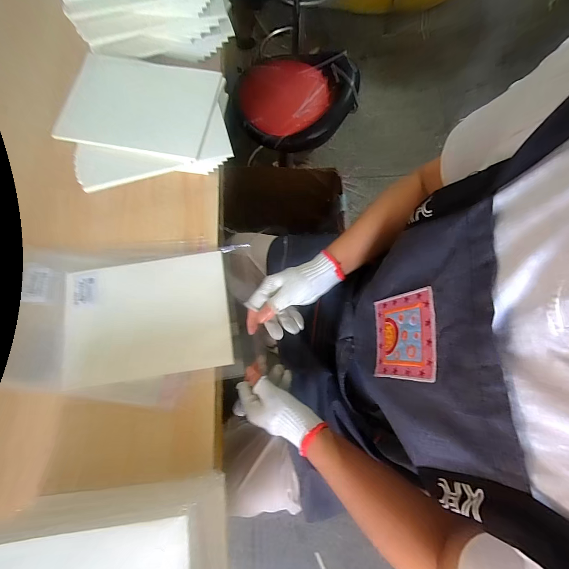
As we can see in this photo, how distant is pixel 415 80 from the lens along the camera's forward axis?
61.17 inches

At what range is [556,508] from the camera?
0.481 feet

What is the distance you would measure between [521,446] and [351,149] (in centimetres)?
155.8

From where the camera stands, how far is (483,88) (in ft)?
4.734

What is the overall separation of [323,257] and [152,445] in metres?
0.364

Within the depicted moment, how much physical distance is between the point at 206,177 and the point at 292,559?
1.339 metres

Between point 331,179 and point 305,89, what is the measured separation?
0.291 meters

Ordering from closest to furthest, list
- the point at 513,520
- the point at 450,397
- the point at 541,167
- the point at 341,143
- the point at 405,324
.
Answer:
1. the point at 513,520
2. the point at 541,167
3. the point at 450,397
4. the point at 405,324
5. the point at 341,143

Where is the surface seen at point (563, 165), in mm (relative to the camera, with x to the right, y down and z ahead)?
(168, -72, 171)

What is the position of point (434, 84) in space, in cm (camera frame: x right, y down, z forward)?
(82.5, -109.9, 156.1)

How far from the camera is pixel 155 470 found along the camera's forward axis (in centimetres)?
39.6

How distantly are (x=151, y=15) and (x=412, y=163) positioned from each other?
53.48 inches

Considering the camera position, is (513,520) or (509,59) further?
(509,59)

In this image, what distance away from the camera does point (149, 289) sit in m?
0.463

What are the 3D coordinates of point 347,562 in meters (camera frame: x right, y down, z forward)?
(0.234, 1.033, 1.056)

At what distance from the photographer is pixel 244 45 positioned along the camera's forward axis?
52.37 inches

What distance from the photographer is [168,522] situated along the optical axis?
0.255 metres

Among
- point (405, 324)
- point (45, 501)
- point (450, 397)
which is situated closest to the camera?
point (450, 397)

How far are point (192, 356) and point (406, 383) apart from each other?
0.320 metres

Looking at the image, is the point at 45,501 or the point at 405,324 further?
the point at 45,501

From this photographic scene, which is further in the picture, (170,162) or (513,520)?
(170,162)

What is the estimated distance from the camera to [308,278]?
1.291 feet

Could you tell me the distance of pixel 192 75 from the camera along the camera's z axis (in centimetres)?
52.2
